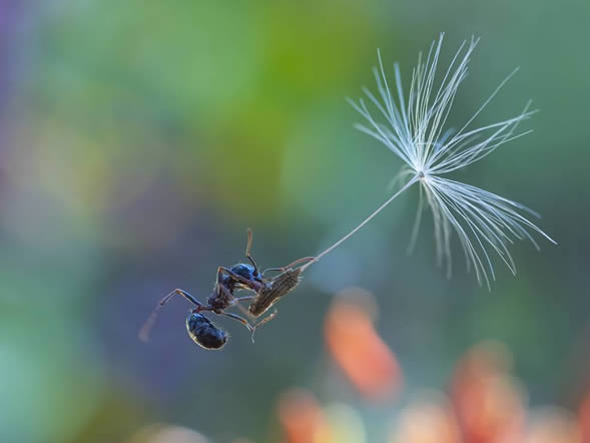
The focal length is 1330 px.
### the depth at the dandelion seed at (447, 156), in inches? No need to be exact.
about 2 in

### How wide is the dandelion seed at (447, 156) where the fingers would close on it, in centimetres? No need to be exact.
about 1 cm

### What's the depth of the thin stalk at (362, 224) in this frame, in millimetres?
about 48 mm

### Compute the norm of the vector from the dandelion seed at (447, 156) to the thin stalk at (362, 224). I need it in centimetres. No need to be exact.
about 1 cm

